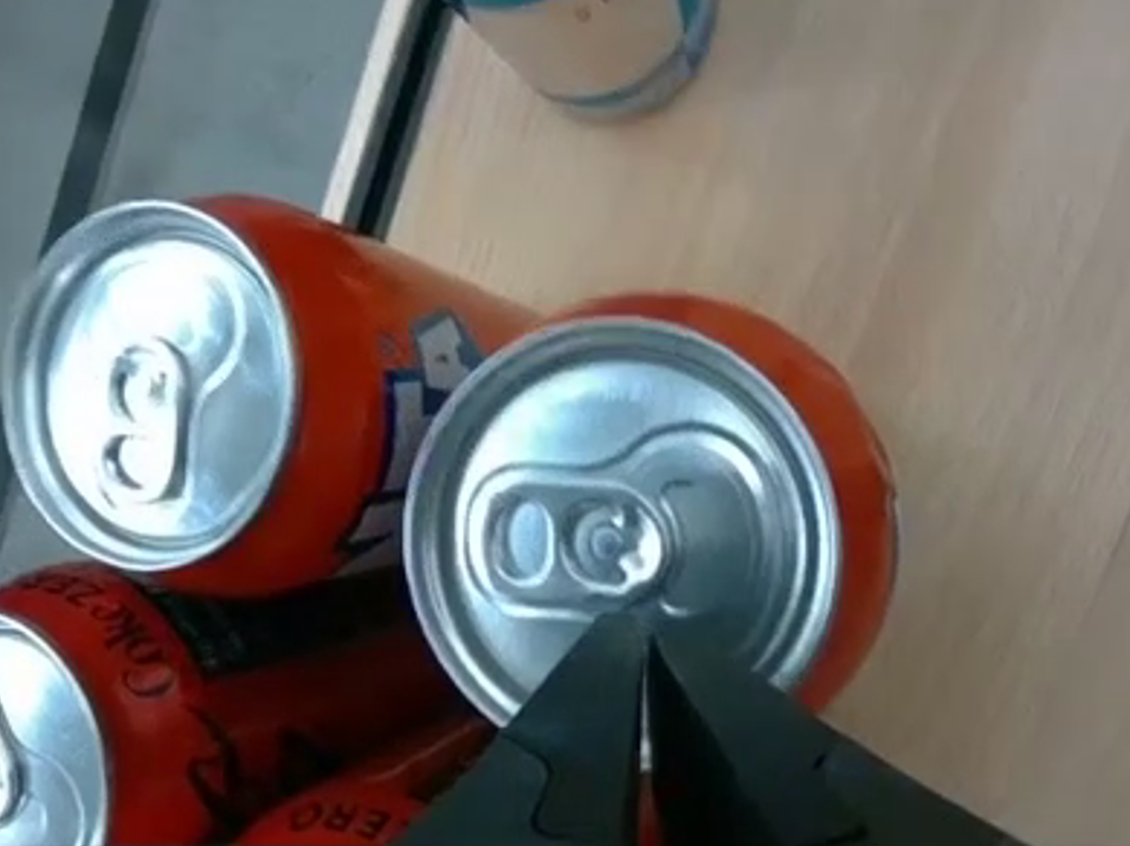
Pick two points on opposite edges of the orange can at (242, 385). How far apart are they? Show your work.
Real span ≈ 5.8 cm
Edges: (158, 574), (317, 219)
Apparent span = sqrt((317 - 158)^2 + (574 - 219)^2) = 389 px
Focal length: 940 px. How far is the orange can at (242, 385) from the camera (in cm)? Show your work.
Depth = focal length * real span / apparent span = 940 * 5.8 / 389 = 14.0 cm
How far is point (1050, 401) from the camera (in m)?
0.205
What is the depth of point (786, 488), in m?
0.109
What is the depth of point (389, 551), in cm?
15.8
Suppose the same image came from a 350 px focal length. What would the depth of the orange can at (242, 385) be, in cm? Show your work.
Depth = focal length * real span / apparent span = 350 * 5.8 / 389 = 5.2 cm
